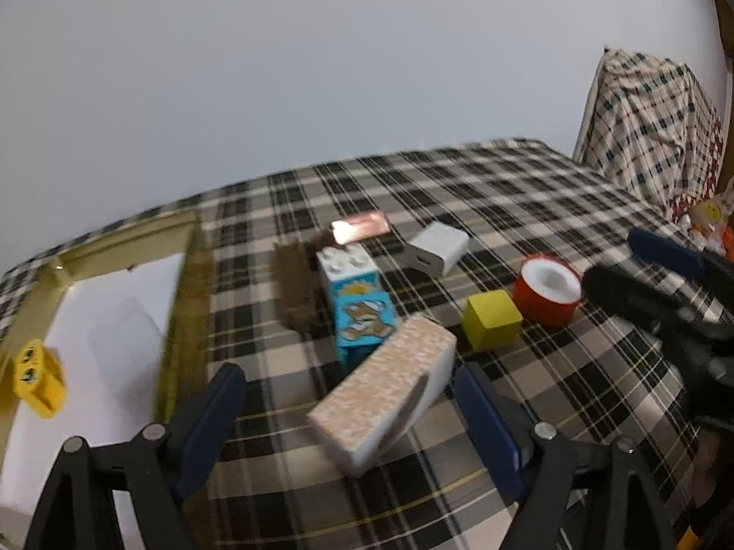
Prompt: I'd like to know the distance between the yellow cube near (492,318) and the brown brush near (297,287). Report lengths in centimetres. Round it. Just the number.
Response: 13

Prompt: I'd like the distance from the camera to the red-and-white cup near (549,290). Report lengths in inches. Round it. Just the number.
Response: 7

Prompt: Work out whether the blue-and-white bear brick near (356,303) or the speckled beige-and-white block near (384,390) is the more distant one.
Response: blue-and-white bear brick

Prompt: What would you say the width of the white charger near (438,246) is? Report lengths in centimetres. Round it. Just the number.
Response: 4

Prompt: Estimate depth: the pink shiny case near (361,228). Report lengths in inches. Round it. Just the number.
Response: 8

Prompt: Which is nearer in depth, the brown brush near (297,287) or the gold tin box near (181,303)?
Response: gold tin box

